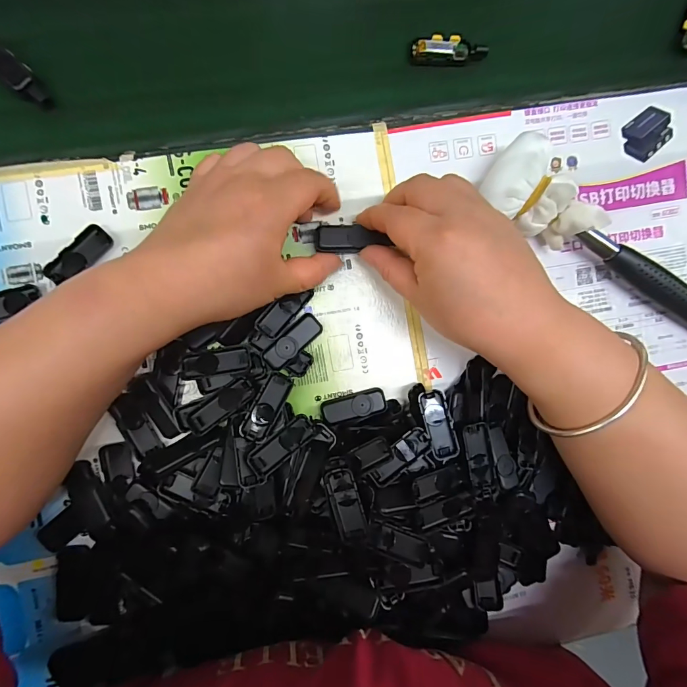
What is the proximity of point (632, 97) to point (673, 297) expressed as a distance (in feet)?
0.504

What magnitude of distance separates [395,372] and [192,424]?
0.464 ft

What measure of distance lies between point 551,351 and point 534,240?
12.0 centimetres

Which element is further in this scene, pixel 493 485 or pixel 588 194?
pixel 588 194

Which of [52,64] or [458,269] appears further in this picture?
[52,64]

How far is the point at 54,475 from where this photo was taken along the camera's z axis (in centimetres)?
20.0

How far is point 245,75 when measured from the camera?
28.2 centimetres

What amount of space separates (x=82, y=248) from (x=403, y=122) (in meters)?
0.240

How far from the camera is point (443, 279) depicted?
0.661ft

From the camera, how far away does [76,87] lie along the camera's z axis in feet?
0.827

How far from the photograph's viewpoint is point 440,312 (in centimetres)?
21.2

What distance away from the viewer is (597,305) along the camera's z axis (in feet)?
0.929

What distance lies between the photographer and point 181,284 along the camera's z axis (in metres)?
0.188

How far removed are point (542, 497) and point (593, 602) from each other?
11.0 centimetres

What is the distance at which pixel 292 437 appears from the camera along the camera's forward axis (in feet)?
0.807

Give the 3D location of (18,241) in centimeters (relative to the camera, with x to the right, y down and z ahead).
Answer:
(-21.3, -6.7, 24.3)

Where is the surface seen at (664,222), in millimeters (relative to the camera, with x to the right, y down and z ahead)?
(248, -93, 287)

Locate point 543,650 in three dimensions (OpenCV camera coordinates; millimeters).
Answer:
(143, 220, 267)

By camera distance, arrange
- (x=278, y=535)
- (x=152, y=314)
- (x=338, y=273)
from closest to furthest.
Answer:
1. (x=152, y=314)
2. (x=278, y=535)
3. (x=338, y=273)

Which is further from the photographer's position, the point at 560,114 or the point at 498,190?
the point at 560,114

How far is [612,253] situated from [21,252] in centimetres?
40.3

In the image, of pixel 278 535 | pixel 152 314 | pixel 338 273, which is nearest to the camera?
pixel 152 314

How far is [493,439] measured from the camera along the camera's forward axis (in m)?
0.262
